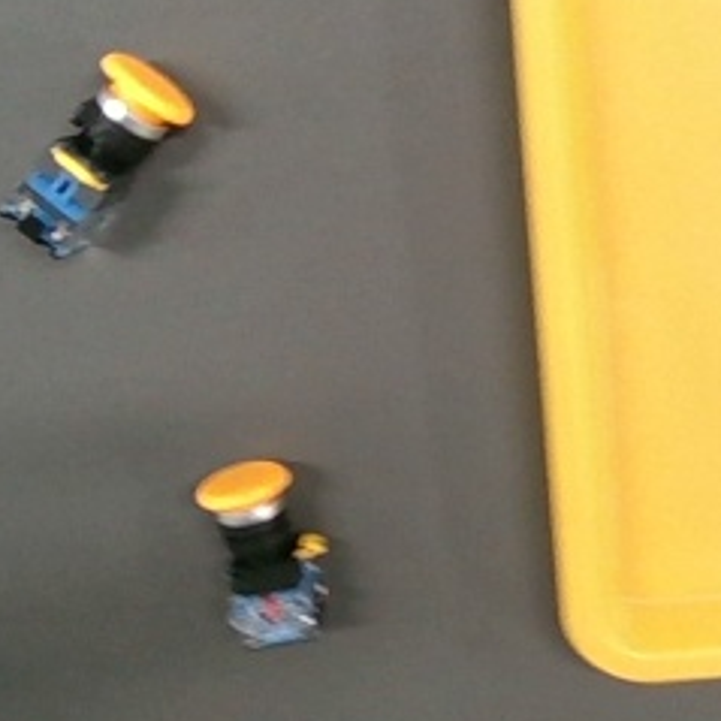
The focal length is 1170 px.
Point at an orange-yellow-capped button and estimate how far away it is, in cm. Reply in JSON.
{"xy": [149, 92], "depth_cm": 44.0}
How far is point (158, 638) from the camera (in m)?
0.538
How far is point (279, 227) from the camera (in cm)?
48.4
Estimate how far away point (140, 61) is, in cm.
45.5
